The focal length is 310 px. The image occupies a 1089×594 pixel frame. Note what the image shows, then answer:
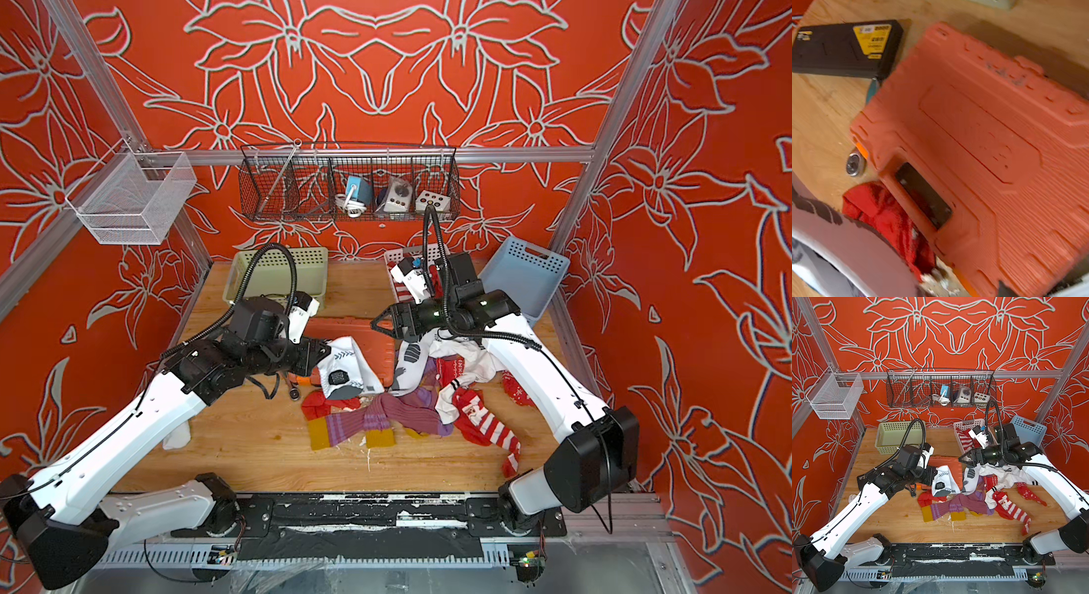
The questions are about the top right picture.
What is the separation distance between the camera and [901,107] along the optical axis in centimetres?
37.6

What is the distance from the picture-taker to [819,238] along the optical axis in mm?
164

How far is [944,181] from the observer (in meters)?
0.328

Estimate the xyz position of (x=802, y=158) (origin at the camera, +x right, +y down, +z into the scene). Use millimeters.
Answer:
(-239, 18, 489)

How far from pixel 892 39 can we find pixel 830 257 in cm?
37.0

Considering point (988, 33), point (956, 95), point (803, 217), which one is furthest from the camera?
point (988, 33)

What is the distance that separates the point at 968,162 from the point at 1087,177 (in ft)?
0.314

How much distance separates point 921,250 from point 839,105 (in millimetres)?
267

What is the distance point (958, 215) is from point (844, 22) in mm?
423

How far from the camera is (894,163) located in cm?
36.7

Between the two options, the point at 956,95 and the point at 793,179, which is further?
the point at 956,95

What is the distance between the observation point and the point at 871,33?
1.568ft

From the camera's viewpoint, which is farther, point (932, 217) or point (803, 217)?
point (932, 217)

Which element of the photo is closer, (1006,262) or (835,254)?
(835,254)

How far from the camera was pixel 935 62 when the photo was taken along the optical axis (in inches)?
14.91

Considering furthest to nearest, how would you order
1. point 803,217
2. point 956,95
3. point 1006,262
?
point 956,95, point 1006,262, point 803,217

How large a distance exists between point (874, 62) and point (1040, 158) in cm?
27.4

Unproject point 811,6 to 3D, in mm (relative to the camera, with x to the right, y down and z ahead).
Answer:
(-284, -296, 615)

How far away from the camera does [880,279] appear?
0.186 meters

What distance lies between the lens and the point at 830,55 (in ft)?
1.649

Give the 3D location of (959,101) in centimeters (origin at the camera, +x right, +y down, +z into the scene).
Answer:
(1.6, -4.9, 35.2)

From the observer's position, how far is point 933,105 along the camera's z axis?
360mm
